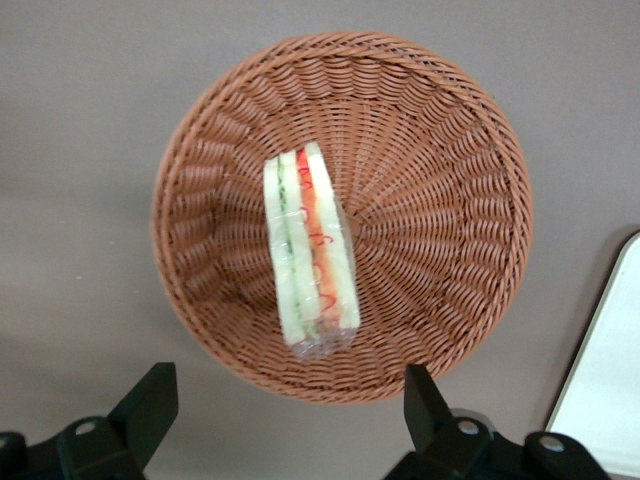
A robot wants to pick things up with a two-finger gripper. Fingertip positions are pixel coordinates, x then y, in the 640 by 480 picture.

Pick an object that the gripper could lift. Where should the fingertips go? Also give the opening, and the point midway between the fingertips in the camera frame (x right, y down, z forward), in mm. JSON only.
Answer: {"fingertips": [[257, 258], [358, 232]], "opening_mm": 72, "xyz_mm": [-10, 0, 267]}

